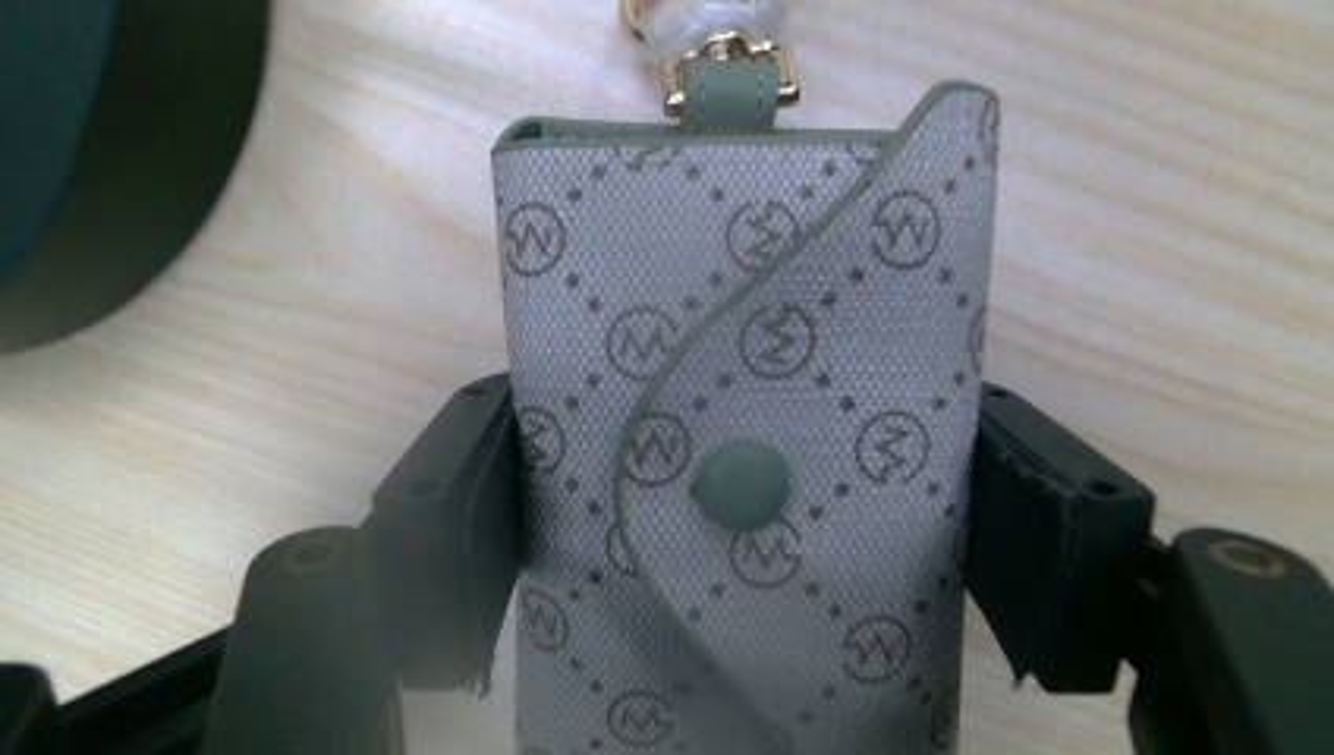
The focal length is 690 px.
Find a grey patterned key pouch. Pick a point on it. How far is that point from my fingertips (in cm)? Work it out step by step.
Where the fingertips would meet: at (720, 416), depth: about 11.2 cm
Grey patterned key pouch: at (747, 268), depth: about 7.4 cm
Forward = object depth - fingertip depth = 7.4 - 11.2 = -3.8 cm
Right of the fingertips: about 0.0 cm
Down from the fingertips: about -1.8 cm
Total distance = sqrt(forward^2 + right^2 + down^2) = sqrt((-3.8)^2 + 0.0^2 + (-1.8)^2) = 4.2 cm
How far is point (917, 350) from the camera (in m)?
0.075
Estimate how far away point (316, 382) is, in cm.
13.4
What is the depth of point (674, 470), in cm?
7.8
